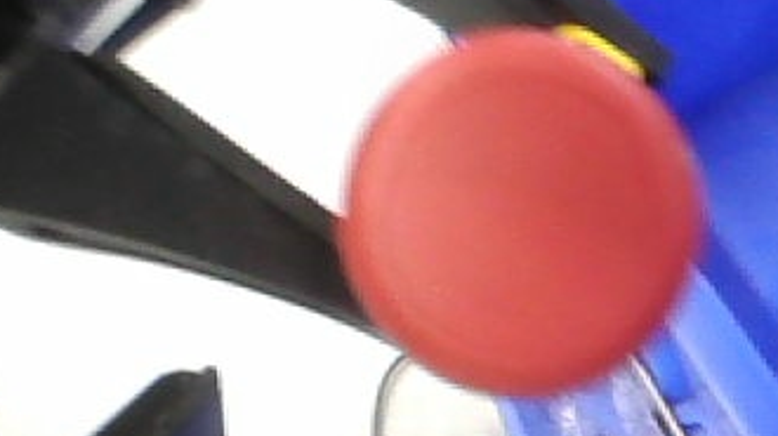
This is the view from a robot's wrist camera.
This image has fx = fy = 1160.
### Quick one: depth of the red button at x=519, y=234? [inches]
5

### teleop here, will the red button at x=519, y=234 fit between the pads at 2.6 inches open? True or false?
True.

